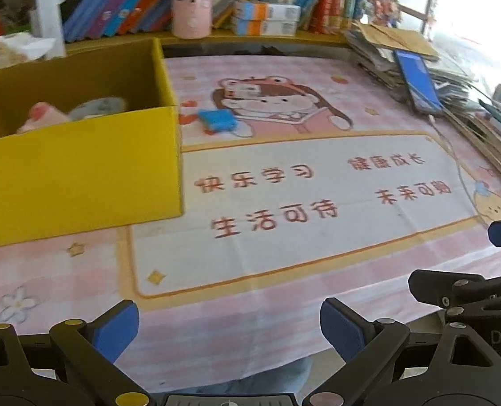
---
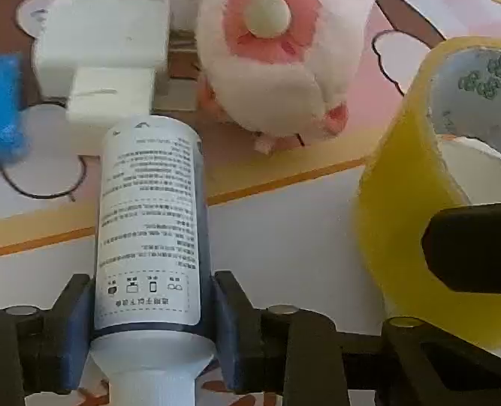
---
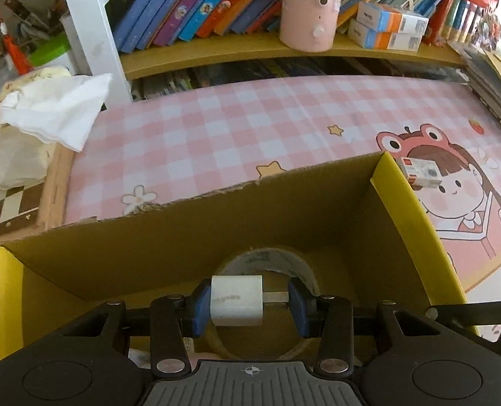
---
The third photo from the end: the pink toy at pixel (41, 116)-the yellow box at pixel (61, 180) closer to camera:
the yellow box
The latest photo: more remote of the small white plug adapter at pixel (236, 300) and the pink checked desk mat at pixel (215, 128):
the pink checked desk mat
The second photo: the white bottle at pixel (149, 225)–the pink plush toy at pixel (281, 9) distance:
75 millimetres
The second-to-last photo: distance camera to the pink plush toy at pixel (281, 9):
160 millimetres
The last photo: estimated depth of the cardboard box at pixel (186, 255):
175 millimetres
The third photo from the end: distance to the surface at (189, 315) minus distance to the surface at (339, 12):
-574 millimetres
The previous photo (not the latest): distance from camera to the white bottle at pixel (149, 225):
141 millimetres
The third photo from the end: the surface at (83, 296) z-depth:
240 millimetres
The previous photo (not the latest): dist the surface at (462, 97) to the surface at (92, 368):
145 millimetres
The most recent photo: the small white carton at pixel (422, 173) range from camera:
275 millimetres
